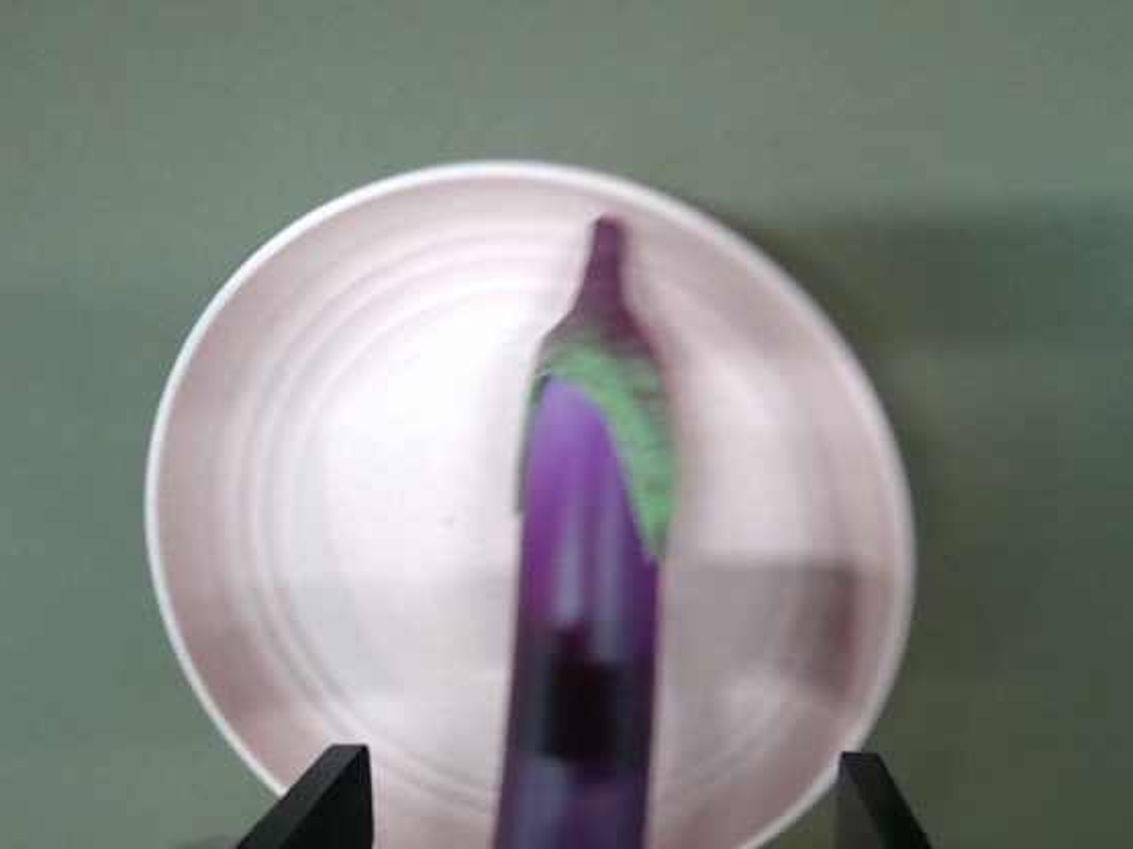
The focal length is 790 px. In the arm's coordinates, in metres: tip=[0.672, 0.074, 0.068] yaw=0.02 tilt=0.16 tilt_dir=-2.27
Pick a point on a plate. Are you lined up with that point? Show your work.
Plate: at (333, 521)
Where the gripper would land: (619, 751)
Error right in the picture ≈ -0.088 m
Error up in the picture ≈ 0.043 m
Picture right, in the arm's axes = (cos(yaw), sin(yaw)) = (cos(0.02), sin(0.02)) = (1.000, 0.020)
Picture up, in the arm's axes = (-sin(yaw), cos(yaw)) = (-0.020, 1.000)
Move = error right × picture right + error up × picture up = -0.088 × (1.000, 0.020) + 0.043 × (-0.020, 1.000) = (-0.089, 0.041) m
New position = tip + move = (0.672, 0.074) + (-0.089, 0.041) = (0.583, 0.115) m
Length of the move = √((-0.089)² + 0.041²) = 0.098 m
Lined up (within 0.02 m)? 0.098 ≥ 0.02, so no
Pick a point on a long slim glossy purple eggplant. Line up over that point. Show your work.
Long slim glossy purple eggplant: at (570, 827)
Where the gripper would land: (619, 751)
Error right in the picture ≈ -0.011 m
Error up in the picture ≈ -0.017 m
Picture right, in the arm's axes = (cos(yaw), sin(yaw)) = (cos(0.02), sin(0.02)) = (1.000, 0.020)
Picture up, in the arm's axes = (-sin(yaw), cos(yaw)) = (-0.020, 1.000)
Move = error right × picture right + error up × picture up = -0.011 × (1.000, 0.020) + (-0.017) × (-0.020, 1.000) = (-0.011, -0.017) m
New position = tip + move = (0.672, 0.074) + (-0.011, -0.017) = (0.661, 0.057) m
Length of the move = √((-0.011)² + (-0.017)²) = 0.02025 m
Already lined up (within 0.02 m)? 0.02025 ≥ 0.02, so no
